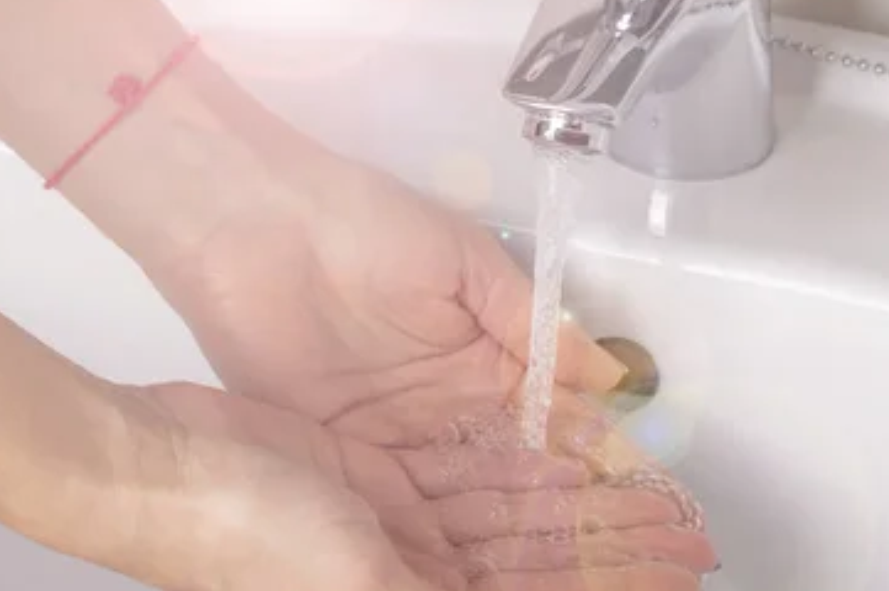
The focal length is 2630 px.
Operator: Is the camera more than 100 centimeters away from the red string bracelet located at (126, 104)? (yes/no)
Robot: No
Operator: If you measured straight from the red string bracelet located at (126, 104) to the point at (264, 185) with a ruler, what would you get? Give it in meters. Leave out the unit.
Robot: 0.044
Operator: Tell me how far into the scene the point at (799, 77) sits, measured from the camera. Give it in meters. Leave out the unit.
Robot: 0.715
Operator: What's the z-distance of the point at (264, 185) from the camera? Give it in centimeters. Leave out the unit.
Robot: 69.2
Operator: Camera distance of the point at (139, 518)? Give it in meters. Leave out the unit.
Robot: 0.592
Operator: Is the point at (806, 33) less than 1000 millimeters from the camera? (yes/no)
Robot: Yes
